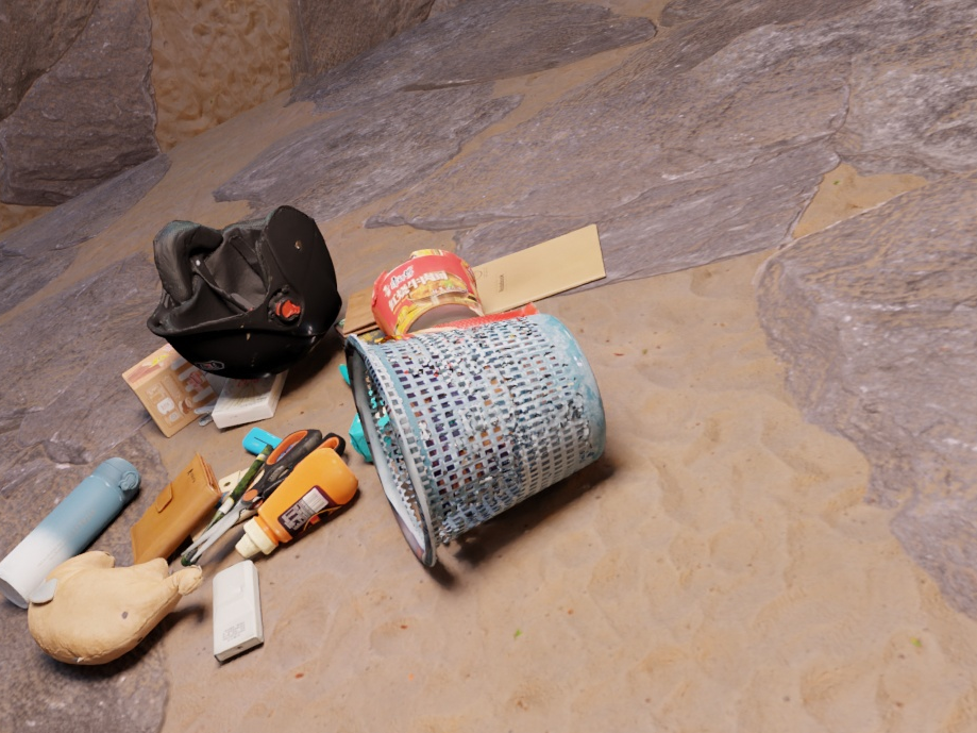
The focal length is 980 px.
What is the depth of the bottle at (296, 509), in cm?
105.5
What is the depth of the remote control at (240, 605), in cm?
98.8
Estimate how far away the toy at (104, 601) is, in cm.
103.3
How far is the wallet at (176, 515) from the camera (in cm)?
115.5
